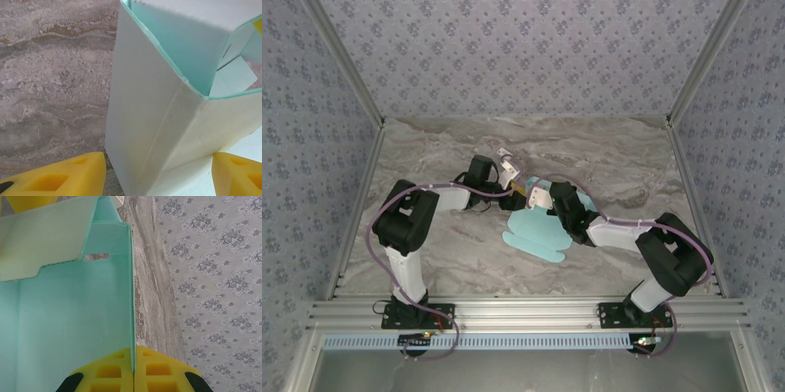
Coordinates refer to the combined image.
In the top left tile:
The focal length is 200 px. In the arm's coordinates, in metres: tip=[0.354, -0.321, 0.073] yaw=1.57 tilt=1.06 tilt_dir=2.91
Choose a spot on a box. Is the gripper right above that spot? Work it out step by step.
Box: at (143, 118)
Going straight down, the gripper lands at: (158, 163)
Gap right in the picture ≈ -0.016 m
Gap up in the picture ≈ 0.010 m
Picture right, in the arm's axes = (cos(yaw), sin(yaw)) = (cos(1.57), sin(1.57)) = (0.001, 1.000)
Picture up, in the arm's axes = (-sin(yaw), cos(yaw)) = (-1.000, 0.001)
Move = gap right · picture right + gap up · picture up = -0.016 · (0.001, 1.000) + 0.010 · (-1.000, 0.001) = (-0.010, -0.016) m
New position = tip + move = (0.354, -0.321) + (-0.010, -0.016) = (0.344, -0.337) m
Length of the move = √((-0.010)² + (-0.016)²) = 0.019 m
Lined up (within 0.02 m)? 0.019 < 0.02, so yes
